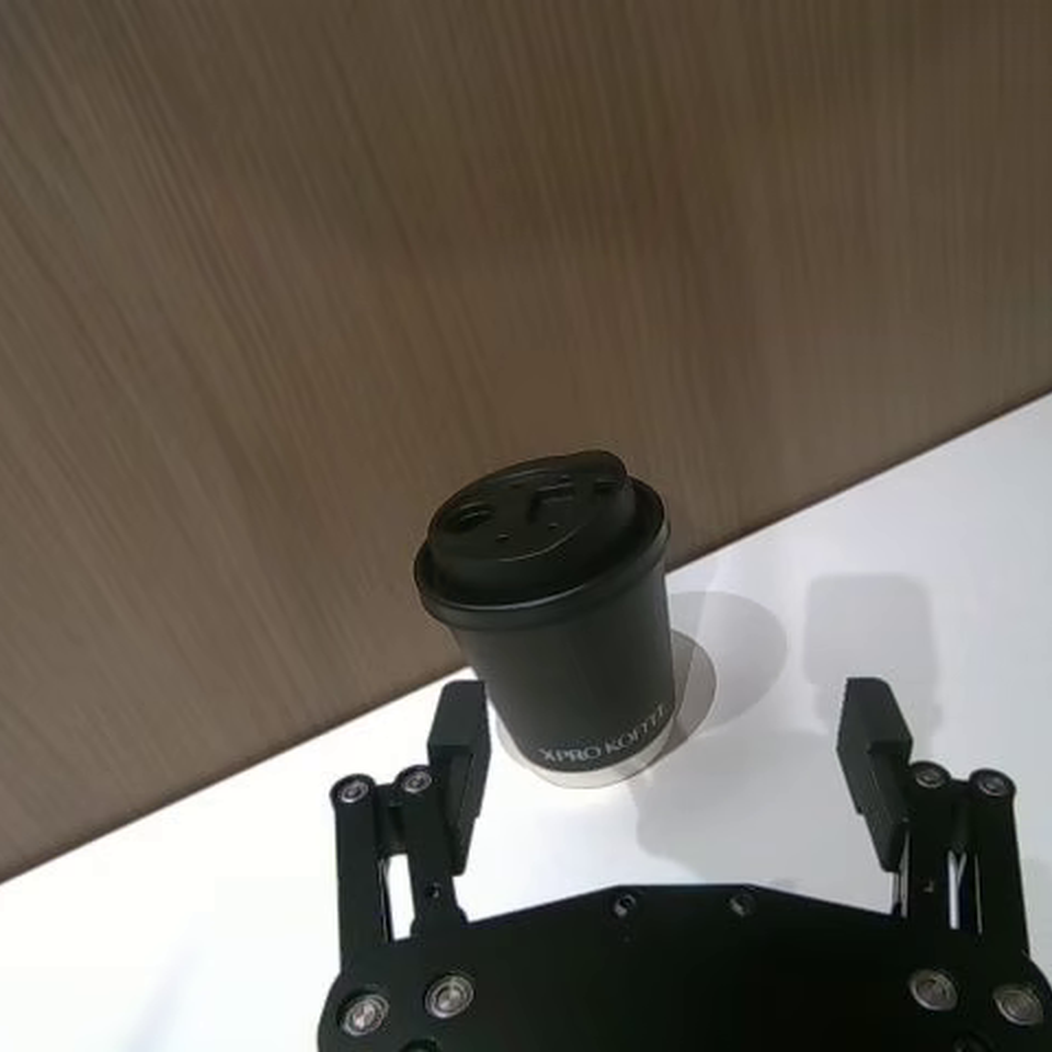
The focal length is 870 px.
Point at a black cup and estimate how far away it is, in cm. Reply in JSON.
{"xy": [540, 564], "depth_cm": 26.5}
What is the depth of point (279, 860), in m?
0.32
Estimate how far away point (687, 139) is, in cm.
35.9
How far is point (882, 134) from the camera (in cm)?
39.9
